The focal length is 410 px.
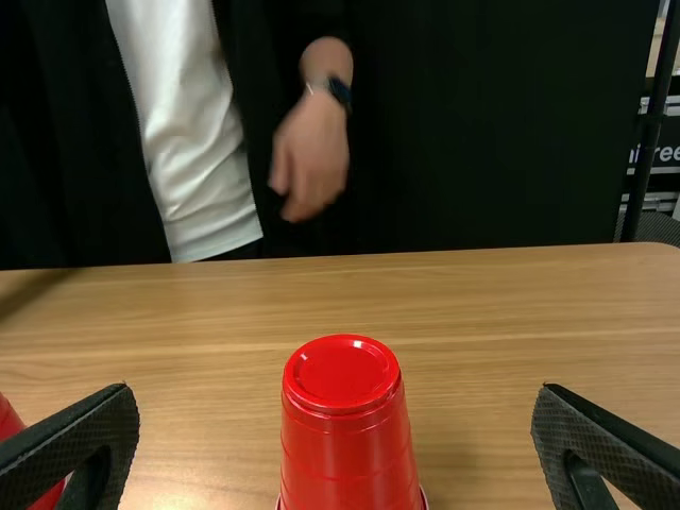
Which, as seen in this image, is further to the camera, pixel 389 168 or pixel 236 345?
pixel 389 168

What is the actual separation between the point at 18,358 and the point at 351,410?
44.7cm

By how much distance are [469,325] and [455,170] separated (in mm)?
445

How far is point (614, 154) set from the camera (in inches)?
33.96

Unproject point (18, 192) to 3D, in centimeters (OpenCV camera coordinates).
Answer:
(-50.2, -10.2, 65.0)

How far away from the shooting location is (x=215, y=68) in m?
0.579

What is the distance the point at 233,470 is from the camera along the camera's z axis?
0.295m

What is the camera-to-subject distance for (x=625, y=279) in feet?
1.674

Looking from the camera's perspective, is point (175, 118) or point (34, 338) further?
point (175, 118)

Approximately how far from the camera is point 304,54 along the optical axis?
571 millimetres

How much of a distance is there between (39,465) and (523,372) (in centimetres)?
38.0

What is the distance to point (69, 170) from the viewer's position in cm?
62.2

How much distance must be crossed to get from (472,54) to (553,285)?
45.7 centimetres

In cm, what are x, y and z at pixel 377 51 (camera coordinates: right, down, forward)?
(7.5, -34.9, 69.5)

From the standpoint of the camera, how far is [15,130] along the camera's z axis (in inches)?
23.87

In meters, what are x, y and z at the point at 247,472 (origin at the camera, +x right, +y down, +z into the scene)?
(-0.062, 0.154, 0.293)

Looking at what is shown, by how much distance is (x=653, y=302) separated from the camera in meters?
0.460

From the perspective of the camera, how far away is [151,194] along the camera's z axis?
0.638 meters

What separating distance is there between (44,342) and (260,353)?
26.1cm

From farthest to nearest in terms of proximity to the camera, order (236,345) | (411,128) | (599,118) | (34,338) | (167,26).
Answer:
(599,118), (411,128), (167,26), (34,338), (236,345)

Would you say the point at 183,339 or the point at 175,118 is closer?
the point at 183,339

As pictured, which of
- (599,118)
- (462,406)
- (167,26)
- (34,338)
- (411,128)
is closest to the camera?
(462,406)

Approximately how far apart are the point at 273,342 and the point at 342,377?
27.0 centimetres
